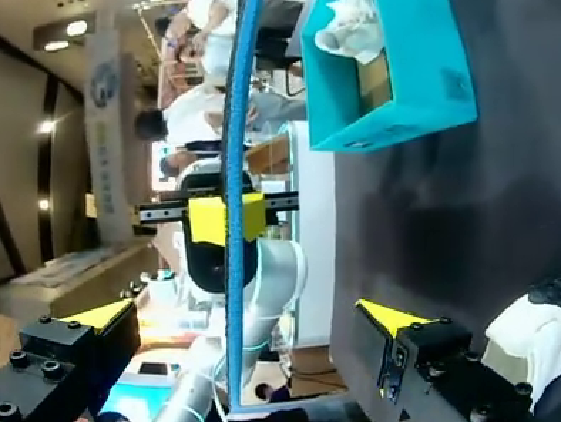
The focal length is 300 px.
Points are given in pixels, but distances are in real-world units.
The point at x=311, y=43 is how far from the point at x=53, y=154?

That's roughly 735.7 cm.

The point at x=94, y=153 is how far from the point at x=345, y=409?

That's roughly 701.2 cm.

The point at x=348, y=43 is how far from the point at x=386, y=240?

That's roughly 39.9 cm.

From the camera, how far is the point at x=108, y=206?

I'd say 650.7 cm.

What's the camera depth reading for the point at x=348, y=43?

It's roughly 48.9 cm from the lens.

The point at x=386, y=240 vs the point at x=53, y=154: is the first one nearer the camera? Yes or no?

yes

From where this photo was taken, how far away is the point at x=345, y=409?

Its depth is about 112.1 cm.

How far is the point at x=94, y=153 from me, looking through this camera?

591.4 cm or so.

